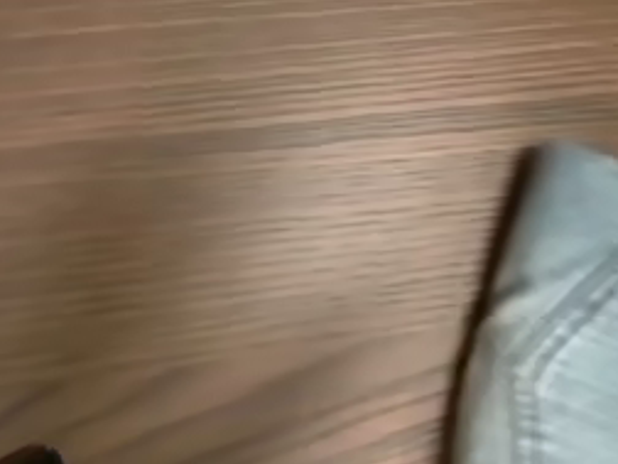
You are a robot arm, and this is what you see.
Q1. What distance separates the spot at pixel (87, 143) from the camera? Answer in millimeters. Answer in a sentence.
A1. Seen from the camera, the spot at pixel (87, 143) lies at a depth of 332 millimeters.

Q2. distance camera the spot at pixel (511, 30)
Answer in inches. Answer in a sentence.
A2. From the viewpoint of this photo, the spot at pixel (511, 30) is 13.6 inches away.

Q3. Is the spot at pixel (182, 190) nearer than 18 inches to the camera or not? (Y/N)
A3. Y

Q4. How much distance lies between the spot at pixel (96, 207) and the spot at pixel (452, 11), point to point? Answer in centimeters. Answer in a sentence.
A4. The distance separating the spot at pixel (96, 207) and the spot at pixel (452, 11) is roughly 16.8 centimeters.

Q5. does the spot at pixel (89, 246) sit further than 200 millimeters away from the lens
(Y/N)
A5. Y

